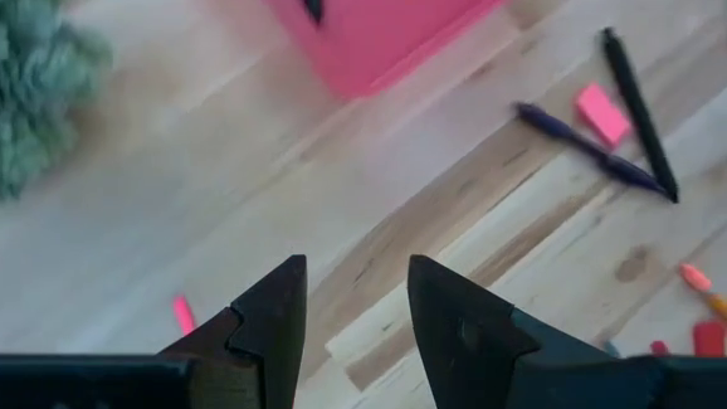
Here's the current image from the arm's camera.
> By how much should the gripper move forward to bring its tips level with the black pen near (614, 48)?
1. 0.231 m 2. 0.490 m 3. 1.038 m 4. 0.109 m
1
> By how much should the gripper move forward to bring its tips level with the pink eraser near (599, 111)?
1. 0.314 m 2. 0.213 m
2
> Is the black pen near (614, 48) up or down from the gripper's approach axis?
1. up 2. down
1
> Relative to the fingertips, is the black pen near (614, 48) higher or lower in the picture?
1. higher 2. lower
1
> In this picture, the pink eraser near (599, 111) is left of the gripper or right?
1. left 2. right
2
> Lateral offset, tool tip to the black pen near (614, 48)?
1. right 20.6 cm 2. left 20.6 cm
1
